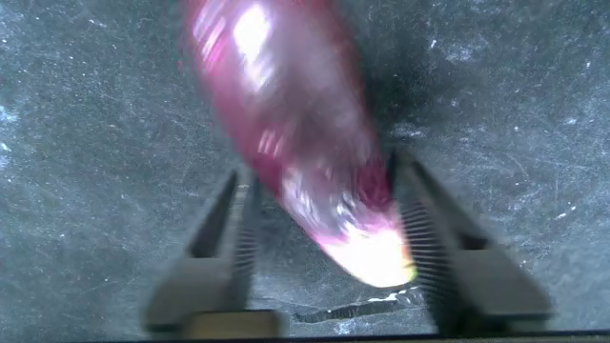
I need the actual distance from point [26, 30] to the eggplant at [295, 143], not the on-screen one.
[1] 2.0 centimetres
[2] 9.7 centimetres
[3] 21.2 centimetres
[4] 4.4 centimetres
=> 2
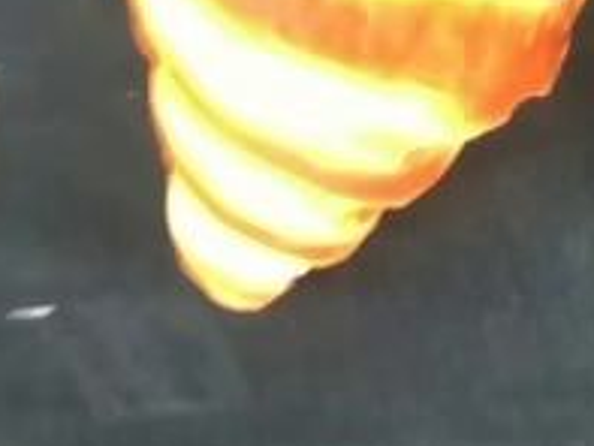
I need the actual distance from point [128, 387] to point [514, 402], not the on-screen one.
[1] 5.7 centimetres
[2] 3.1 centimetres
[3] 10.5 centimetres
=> 3
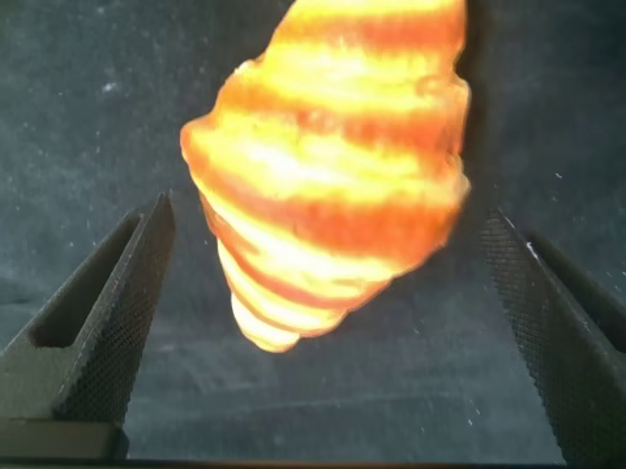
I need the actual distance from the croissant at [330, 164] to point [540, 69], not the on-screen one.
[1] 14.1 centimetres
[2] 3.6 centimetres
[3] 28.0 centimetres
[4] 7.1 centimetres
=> 4
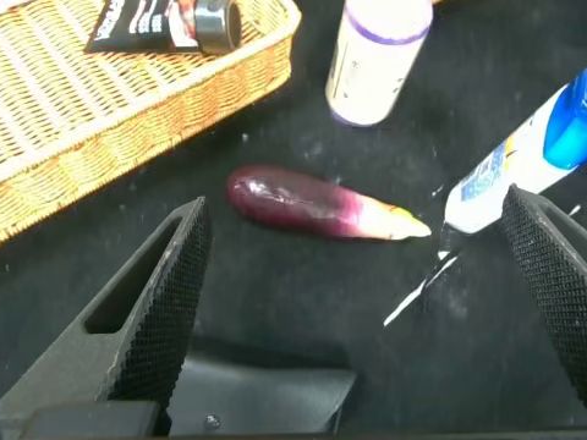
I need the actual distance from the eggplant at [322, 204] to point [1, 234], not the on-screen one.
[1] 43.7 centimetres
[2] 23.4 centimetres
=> 2
